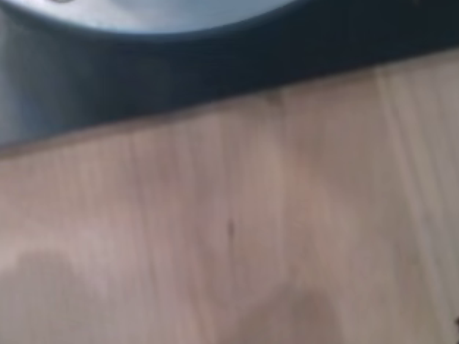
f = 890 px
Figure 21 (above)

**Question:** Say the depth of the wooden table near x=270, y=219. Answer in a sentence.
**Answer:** The wooden table near x=270, y=219 appears at a camera distance of 17.4 cm.

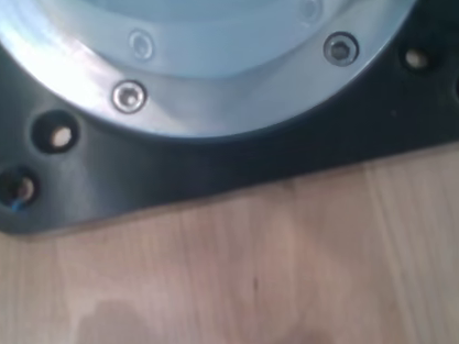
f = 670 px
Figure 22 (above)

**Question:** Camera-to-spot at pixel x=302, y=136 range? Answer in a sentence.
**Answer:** The camera is separated from the spot at pixel x=302, y=136 by 16.0 cm.

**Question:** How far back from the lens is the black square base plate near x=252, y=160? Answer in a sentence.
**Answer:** The black square base plate near x=252, y=160 is at a depth of 16.2 cm.

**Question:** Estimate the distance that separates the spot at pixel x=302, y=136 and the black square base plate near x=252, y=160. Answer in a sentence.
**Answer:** From the spot at pixel x=302, y=136 to the black square base plate near x=252, y=160 it is 1.3 cm.

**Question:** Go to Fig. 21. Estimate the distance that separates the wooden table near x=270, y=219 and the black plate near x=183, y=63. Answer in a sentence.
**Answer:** Going straight from the wooden table near x=270, y=219 to the black plate near x=183, y=63 covers 3.5 cm.

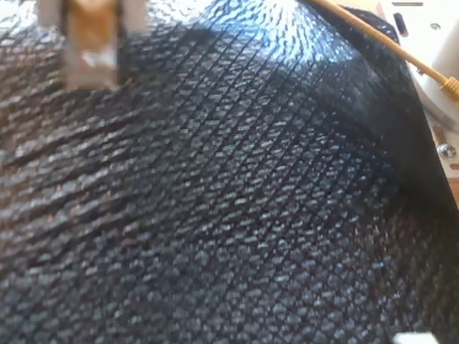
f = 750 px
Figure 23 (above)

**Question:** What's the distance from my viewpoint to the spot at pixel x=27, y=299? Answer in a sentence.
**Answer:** Along the camera's viewing axis, the spot at pixel x=27, y=299 is 38.5 cm out.

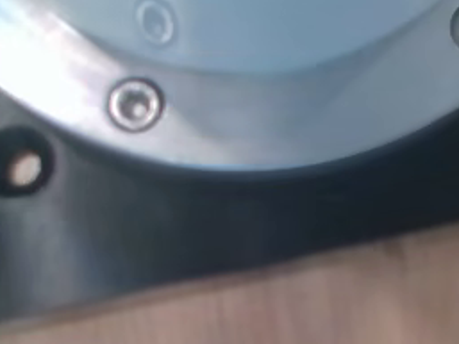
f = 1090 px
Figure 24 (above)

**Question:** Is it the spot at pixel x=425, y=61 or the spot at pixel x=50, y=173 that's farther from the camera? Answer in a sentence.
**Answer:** As for the spot at pixel x=425, y=61 and the spot at pixel x=50, y=173, the farther away is the spot at pixel x=50, y=173.

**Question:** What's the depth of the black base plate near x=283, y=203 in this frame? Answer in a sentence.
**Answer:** The black base plate near x=283, y=203 is at a depth of 16.2 cm.

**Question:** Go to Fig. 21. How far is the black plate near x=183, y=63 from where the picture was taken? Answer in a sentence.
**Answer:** Relative to the camera, the black plate near x=183, y=63 sits at a depth of 16.1 cm.

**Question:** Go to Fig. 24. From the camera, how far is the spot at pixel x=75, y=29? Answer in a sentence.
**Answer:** Measured from the camera, the spot at pixel x=75, y=29 is 15.3 cm away.

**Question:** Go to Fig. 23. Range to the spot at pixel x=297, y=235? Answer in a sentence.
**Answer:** Looking through the camera, the spot at pixel x=297, y=235 is about 43.5 cm away.

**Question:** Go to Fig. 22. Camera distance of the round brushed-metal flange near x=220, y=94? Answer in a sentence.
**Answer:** The camera is separated from the round brushed-metal flange near x=220, y=94 by 15.2 cm.

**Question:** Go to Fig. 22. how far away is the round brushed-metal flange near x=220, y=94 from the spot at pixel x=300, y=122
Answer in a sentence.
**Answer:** Between the spot at pixel x=300, y=122 and the round brushed-metal flange near x=220, y=94, the distance is 2.1 cm.

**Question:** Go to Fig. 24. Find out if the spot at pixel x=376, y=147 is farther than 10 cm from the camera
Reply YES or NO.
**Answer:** YES

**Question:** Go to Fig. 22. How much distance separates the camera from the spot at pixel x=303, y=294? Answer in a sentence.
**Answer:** The spot at pixel x=303, y=294 has a depth from the camera of 17.0 cm.

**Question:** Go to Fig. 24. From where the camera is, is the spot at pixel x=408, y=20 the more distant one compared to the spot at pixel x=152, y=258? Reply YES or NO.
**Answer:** NO

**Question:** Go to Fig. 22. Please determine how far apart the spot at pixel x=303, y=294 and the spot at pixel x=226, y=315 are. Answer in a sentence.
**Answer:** The segment joining the spot at pixel x=303, y=294 and the spot at pixel x=226, y=315 has a length of 2.0 cm.

